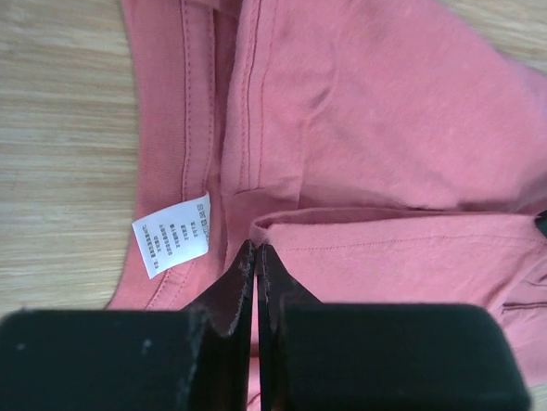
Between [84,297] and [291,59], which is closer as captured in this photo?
[291,59]

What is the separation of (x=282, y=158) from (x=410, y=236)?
0.092 metres

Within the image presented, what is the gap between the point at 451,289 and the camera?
0.239 metres

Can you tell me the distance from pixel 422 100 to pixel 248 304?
0.131m

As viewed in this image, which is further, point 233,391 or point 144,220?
point 144,220

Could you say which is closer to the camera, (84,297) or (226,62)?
(226,62)

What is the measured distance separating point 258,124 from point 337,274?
9.5 cm

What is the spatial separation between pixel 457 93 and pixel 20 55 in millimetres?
175

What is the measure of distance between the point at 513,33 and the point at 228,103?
0.149m

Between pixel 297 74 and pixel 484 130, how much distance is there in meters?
0.111

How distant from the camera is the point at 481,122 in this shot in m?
0.182

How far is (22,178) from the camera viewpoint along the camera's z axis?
13.0cm

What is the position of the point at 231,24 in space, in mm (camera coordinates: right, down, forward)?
(-15, -65, 130)

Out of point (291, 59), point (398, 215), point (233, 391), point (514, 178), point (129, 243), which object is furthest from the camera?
point (514, 178)

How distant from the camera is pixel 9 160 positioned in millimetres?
126

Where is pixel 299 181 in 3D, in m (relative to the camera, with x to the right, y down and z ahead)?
(0.012, -0.011, 0.163)

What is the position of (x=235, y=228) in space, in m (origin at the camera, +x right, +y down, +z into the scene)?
(-0.017, 0.010, 0.161)

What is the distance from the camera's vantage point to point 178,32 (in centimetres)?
12.6

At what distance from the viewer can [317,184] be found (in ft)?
0.556

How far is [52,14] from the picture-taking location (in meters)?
0.112

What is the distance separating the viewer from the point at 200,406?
0.036m

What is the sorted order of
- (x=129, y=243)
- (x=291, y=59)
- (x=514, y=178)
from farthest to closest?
(x=514, y=178) → (x=129, y=243) → (x=291, y=59)

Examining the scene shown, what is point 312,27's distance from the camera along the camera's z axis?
13.2 cm
